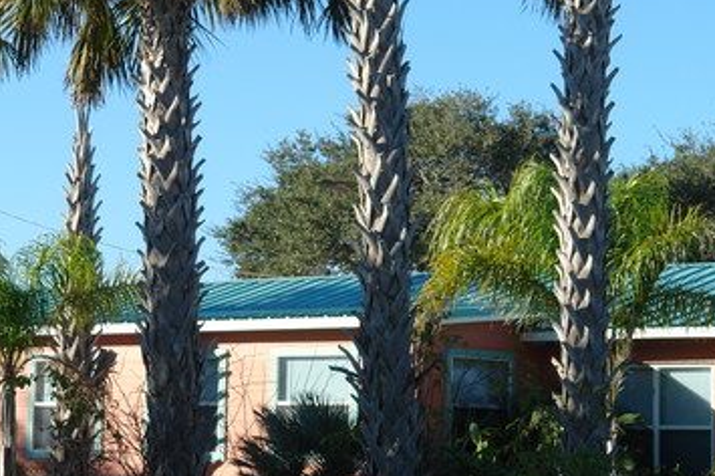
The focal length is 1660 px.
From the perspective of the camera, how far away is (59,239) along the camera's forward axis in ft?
64.3

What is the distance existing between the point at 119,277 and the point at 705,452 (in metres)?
7.89

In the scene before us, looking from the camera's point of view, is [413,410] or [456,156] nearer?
[413,410]

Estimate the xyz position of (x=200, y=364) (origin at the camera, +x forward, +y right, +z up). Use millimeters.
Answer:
(17526, -1655, -1326)

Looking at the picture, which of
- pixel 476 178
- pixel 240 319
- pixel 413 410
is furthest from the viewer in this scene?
pixel 476 178

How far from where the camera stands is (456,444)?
17.6m

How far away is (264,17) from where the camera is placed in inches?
749

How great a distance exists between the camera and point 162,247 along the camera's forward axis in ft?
57.3

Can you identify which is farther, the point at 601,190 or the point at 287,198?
the point at 287,198

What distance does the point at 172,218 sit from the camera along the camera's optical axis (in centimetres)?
1749

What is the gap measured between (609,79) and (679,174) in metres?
26.4

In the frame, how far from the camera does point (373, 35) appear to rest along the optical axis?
50.8ft

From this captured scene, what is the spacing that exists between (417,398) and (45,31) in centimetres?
665

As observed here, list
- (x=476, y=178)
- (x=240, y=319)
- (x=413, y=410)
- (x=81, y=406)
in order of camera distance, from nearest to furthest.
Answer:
(x=413, y=410)
(x=81, y=406)
(x=240, y=319)
(x=476, y=178)

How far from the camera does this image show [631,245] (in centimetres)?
2039

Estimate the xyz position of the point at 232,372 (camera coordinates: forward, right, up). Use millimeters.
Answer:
(22387, -1679, -1800)

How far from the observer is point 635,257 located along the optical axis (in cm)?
1953

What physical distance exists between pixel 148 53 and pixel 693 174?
2730cm

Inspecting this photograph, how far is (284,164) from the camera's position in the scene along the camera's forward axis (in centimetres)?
5019

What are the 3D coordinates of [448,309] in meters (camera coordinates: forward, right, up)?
(19.91, 1.08, -0.85)

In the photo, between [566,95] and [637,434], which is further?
[637,434]

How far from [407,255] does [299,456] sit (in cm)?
308

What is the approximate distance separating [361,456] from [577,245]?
10.4 ft
